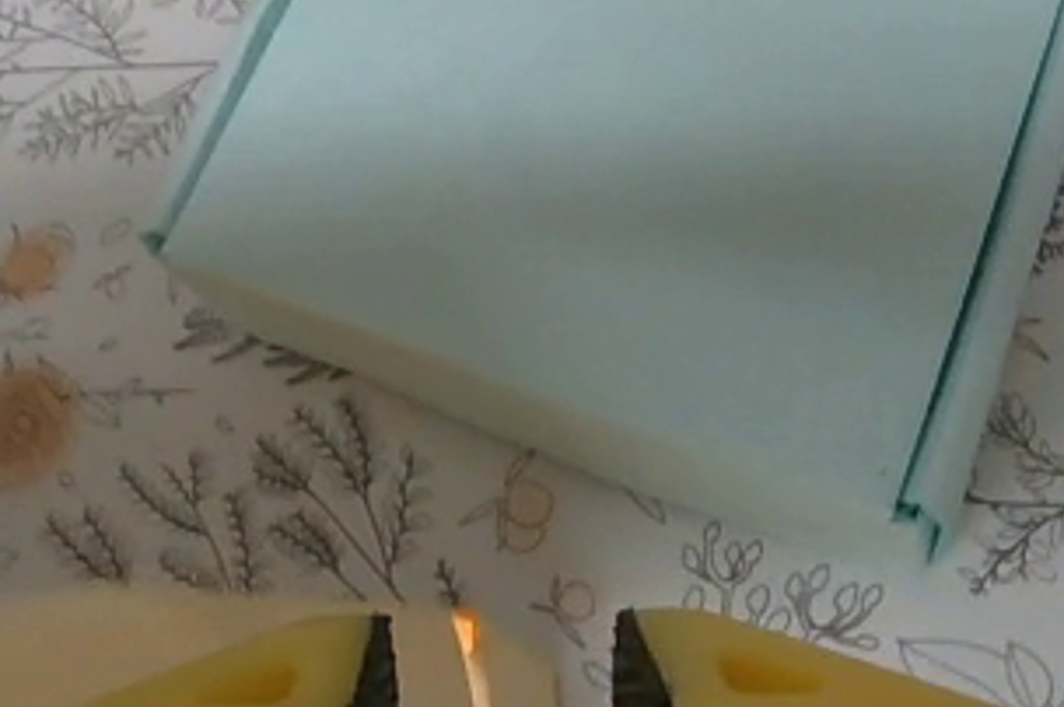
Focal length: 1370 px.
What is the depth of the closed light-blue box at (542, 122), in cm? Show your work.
Real size ≈ 15.3 cm
Edges: (249, 31), (1031, 274)
Apparent size = sqrt((1031 - 249)^2 + (274 - 31)^2) = 819 px
Distance from the camera = focal length * real size / apparent size = 1370 * 15.3 / 819 = 25.6 cm
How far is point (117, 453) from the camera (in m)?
0.292
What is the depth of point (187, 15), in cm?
33.6
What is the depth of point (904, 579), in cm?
23.5
